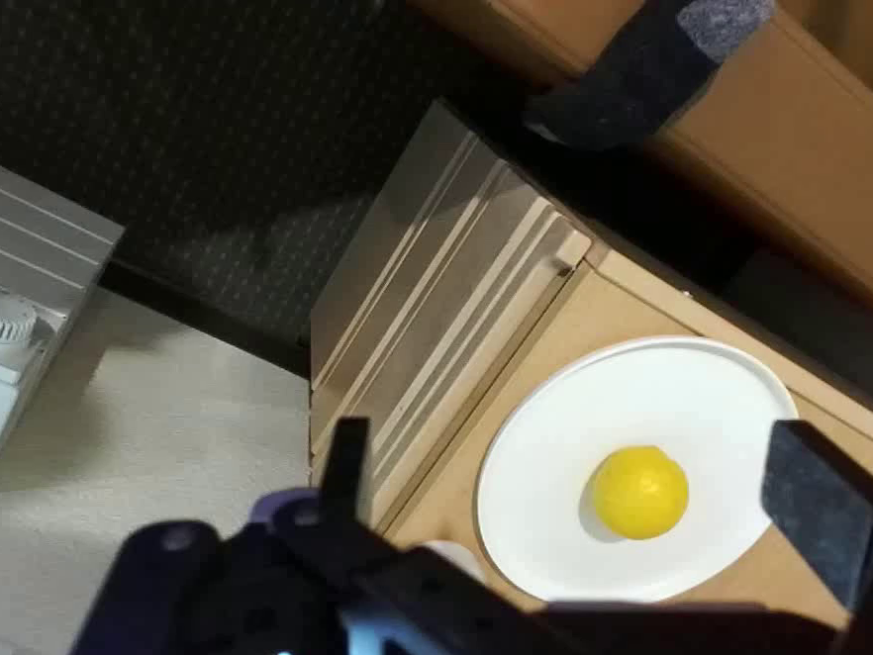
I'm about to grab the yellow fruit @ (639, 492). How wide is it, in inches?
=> Roughly 3 in.
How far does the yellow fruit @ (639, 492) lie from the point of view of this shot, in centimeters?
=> Roughly 56 cm.
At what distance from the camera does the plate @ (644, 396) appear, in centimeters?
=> Roughly 55 cm.
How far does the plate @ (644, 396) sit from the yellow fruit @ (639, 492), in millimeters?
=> Roughly 75 mm.
